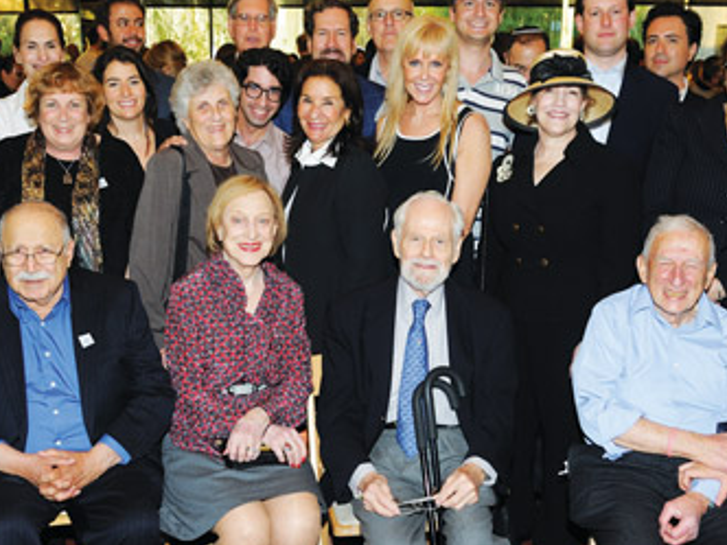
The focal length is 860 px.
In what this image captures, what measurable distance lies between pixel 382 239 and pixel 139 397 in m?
1.17

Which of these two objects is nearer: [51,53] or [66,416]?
[66,416]

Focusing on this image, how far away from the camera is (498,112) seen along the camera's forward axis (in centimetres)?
398

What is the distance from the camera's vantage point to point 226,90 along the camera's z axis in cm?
362

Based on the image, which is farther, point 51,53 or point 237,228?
point 51,53

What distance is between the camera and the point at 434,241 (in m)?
3.05

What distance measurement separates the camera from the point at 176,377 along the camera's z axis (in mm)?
3144

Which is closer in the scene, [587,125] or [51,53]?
[587,125]

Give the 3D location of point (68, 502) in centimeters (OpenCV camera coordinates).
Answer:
(-102, 80, 290)

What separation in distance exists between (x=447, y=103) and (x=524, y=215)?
589 mm

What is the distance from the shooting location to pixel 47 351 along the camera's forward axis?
2.94m

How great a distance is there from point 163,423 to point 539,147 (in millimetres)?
1852

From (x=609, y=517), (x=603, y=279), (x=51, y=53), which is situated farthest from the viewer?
(x=51, y=53)

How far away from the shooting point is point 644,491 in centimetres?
297

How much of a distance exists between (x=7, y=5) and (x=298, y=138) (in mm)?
9958

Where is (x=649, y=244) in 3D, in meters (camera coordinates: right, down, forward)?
(0.99, -0.10, 3.04)

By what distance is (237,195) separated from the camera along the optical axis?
3062 mm

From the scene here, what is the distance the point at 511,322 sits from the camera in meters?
3.17

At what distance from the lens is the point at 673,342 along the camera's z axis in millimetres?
3010

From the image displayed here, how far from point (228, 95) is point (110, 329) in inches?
46.7

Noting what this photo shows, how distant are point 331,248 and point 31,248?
1.21m

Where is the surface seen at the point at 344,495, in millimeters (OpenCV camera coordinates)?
(-71, 816, 3127)

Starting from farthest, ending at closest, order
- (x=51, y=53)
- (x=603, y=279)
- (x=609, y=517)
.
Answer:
(x=51, y=53), (x=603, y=279), (x=609, y=517)
